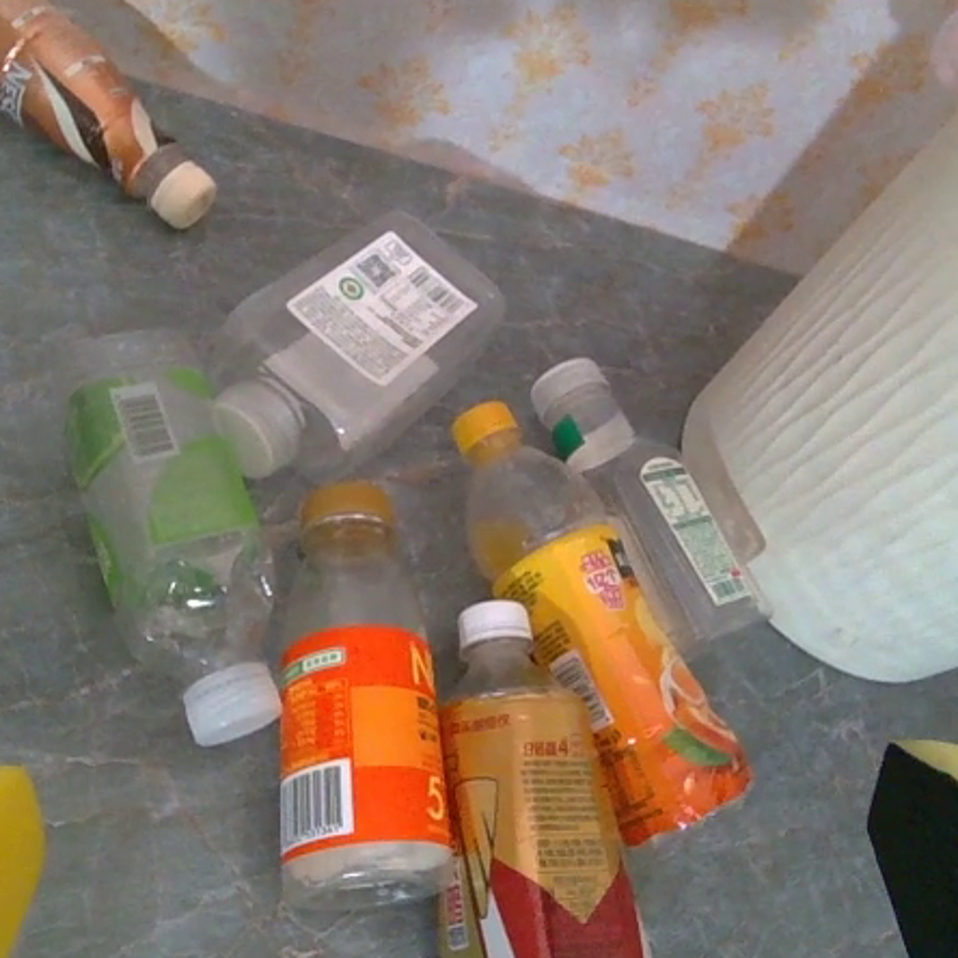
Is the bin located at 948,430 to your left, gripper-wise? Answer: nope
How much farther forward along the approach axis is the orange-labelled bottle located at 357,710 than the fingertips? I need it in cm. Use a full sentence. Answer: The axial distance from the jaws to the orange-labelled bottle located at 357,710 is 15.7 centimeters.
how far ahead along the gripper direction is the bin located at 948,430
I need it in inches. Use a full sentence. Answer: Measured along the approach axis, the fingertips are short of the bin located at 948,430 by 10.6 inches.
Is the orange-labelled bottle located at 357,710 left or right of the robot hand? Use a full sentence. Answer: To bring the tool in line with the orange-labelled bottle located at 357,710, nudge it left.
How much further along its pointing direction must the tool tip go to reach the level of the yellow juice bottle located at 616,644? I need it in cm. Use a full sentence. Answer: The axial distance from the jaws to the yellow juice bottle located at 616,644 is 21.6 centimeters.
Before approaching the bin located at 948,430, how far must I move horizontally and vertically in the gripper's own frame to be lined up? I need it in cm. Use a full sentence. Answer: It's 21.2 centimeters right and 6.9 centimeters down in the gripper's frame.
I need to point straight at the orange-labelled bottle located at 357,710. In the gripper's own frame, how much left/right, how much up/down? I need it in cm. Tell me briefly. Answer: Shift 3.3 centimeters left and 12.7 centimeters down.
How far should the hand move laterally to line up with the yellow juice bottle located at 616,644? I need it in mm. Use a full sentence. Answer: The lateral move that lines the hand up with the yellow juice bottle located at 616,644 is 67 millimeters right.
